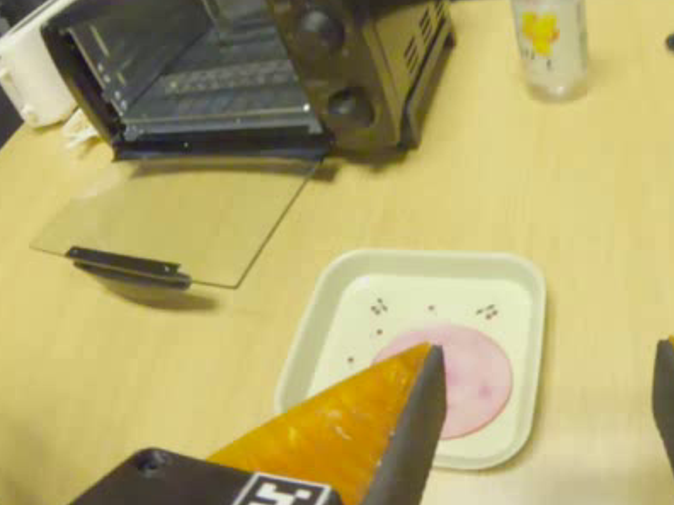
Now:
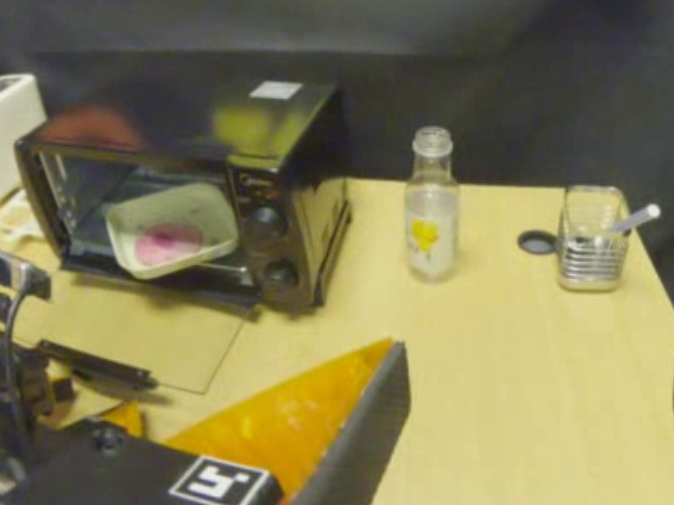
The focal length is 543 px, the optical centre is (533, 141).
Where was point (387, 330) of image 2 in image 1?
[502, 175]
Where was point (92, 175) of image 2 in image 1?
[145, 47]
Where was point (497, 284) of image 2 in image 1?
[645, 99]
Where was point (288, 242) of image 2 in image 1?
[350, 58]
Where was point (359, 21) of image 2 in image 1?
out of view
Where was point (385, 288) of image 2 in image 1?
[496, 117]
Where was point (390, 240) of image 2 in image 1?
[500, 56]
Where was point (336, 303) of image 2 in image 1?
[433, 144]
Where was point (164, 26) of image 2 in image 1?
out of view
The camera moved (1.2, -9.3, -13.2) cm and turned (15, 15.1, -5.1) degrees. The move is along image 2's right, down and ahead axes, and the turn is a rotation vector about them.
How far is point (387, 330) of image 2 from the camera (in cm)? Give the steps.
Match in image 1: (502, 175)
Lens distortion: too large to triangulate
Estimated depth ≈ 49.6 cm
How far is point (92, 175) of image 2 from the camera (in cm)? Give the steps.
Match in image 1: (145, 47)
Lens distortion: too large to triangulate
Estimated depth ≈ 49.3 cm
